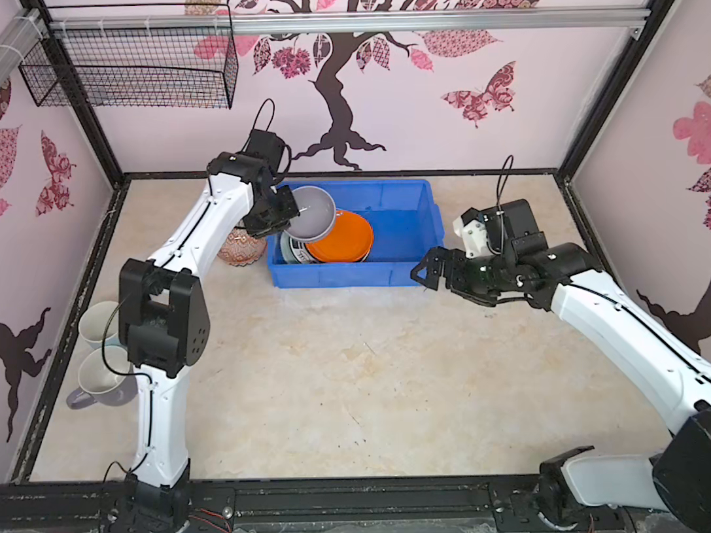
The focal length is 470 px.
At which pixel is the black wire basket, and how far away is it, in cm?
(62, 68), 97.7 cm
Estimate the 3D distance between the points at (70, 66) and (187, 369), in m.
0.730
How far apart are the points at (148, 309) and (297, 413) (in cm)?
40.5
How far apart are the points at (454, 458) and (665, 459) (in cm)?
41.6
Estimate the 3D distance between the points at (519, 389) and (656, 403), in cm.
43.5
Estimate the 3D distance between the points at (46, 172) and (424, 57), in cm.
83.8
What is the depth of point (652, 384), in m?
0.468
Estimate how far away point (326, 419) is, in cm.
85.6
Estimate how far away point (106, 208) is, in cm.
122.8
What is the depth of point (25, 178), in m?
0.852
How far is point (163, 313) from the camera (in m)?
0.576
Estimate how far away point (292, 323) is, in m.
0.971
